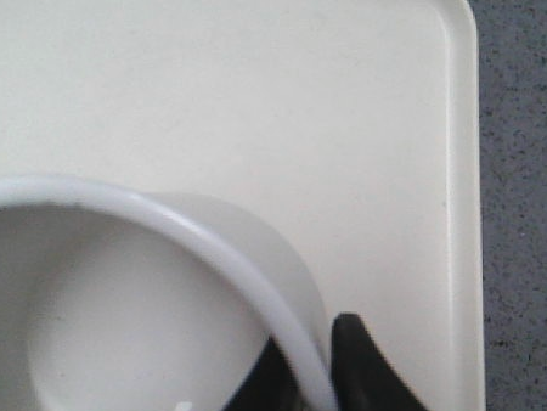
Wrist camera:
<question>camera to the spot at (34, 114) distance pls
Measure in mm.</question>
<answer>Around 229mm.</answer>
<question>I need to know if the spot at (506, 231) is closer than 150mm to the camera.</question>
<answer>no</answer>
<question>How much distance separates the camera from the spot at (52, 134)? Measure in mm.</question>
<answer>229mm or so.</answer>
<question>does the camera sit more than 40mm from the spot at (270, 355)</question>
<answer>yes</answer>
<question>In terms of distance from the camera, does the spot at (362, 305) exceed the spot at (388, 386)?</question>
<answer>yes</answer>
